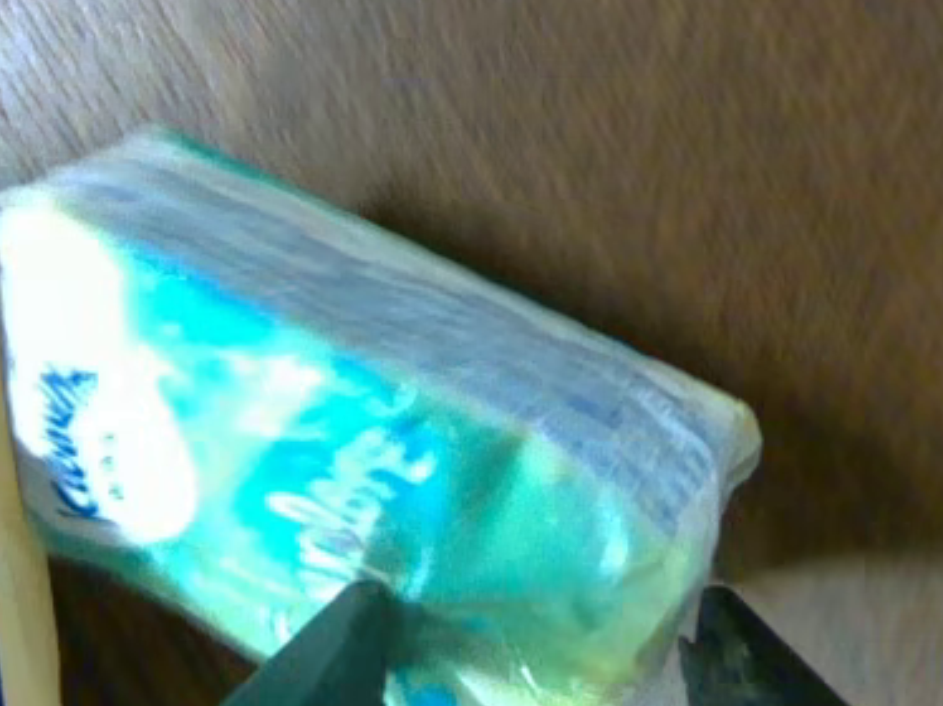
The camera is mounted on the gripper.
To center the Kleenex tissue pack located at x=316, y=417 on the tool axis, the gripper moves 22 mm left and 28 mm up.
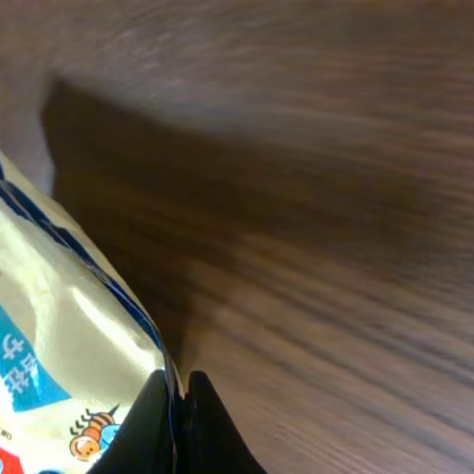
To center the snack packet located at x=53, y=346 on the tool axis, the gripper moves 30 mm left and 3 mm up.
